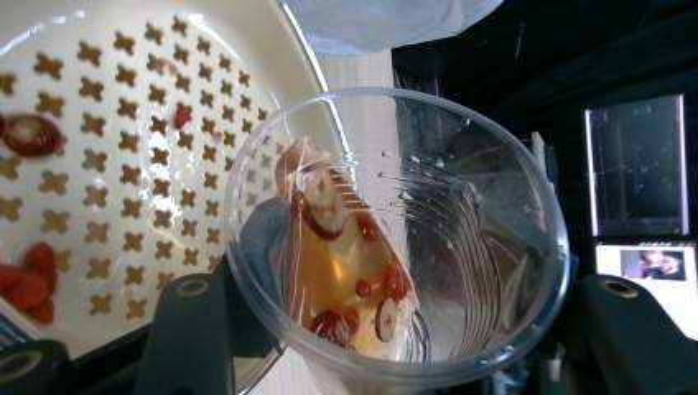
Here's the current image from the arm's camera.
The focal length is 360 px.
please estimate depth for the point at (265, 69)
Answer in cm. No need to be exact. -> 17 cm
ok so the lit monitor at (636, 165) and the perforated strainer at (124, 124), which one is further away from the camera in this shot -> the lit monitor
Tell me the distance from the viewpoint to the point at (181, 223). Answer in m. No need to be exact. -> 0.13 m
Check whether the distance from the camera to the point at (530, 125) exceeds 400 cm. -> no
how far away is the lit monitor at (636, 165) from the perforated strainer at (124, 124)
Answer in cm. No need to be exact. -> 176 cm
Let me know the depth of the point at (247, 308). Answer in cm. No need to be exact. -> 7 cm
